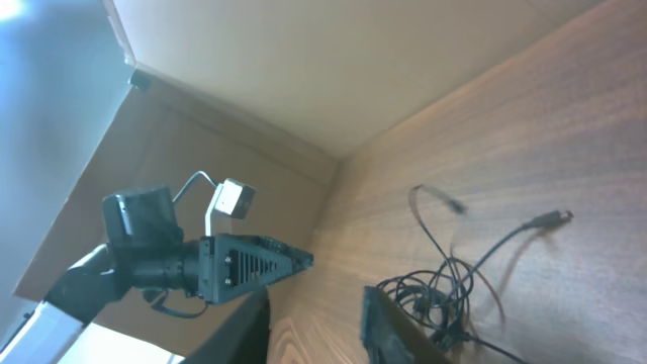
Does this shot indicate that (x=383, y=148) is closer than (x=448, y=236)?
No

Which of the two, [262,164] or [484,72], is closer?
[484,72]

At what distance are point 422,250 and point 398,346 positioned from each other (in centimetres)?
45.9

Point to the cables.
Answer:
[450,288]

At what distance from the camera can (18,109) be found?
4.608ft

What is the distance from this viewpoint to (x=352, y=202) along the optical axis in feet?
2.864

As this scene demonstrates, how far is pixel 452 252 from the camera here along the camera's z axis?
0.428 m

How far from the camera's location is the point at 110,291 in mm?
354

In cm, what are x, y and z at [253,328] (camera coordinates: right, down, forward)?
(-1.5, 3.4, 7.5)

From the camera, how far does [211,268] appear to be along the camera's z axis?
12.21 inches

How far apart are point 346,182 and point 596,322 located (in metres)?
0.777

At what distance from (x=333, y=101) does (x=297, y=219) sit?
1.480 ft

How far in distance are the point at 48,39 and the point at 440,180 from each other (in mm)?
1791

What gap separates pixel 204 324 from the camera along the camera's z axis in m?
0.997

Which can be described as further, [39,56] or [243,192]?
[39,56]

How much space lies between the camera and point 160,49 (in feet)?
3.126

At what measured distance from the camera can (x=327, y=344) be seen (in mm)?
652

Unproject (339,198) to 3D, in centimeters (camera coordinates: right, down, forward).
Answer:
(5.8, 5.2, 99.9)
